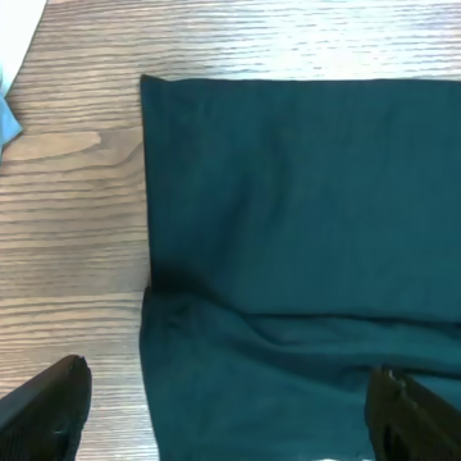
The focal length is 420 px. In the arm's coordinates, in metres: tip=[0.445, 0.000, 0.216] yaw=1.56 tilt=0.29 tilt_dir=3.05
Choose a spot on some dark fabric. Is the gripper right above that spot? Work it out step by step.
Dark fabric: at (396, 217)
Where the gripper would land: (222, 228)
Error right in the picture ≈ 0.130 m
Error up in the picture ≈ 0.009 m
Picture right, in the arm's axes = (cos(yaw), sin(yaw)) = (cos(1.56), sin(1.56)) = (0.011, 1.000)
Picture up, in the arm's axes = (-sin(yaw), cos(yaw)) = (-1.000, 0.011)
Move = error right * picture right + error up * picture up = 0.130 * (0.011, 1.000) + 0.009 * (-1.000, 0.011) = (-0.008, 0.130) m
Target = tip + move = (0.445, 0.000) + (-0.008, 0.130) = (0.437, 0.130) m
Distance to move = sqrt((-0.008)^2 + 0.130^2) = 0.130 m
Lined up (within 0.02 m)? 0.130 >= 0.02, so no
